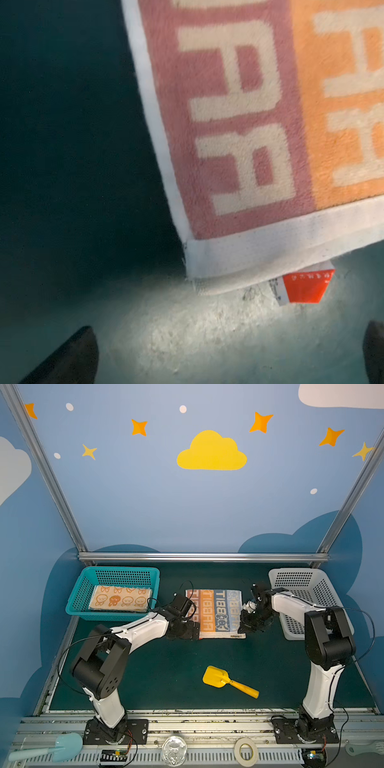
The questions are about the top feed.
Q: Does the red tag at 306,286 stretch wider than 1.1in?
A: no
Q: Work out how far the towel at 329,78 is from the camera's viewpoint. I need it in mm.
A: approx. 126mm
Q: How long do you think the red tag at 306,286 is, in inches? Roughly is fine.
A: approx. 1in
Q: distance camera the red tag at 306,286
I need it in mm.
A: approx. 133mm
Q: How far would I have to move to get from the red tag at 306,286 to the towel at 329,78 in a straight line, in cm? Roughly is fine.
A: approx. 9cm
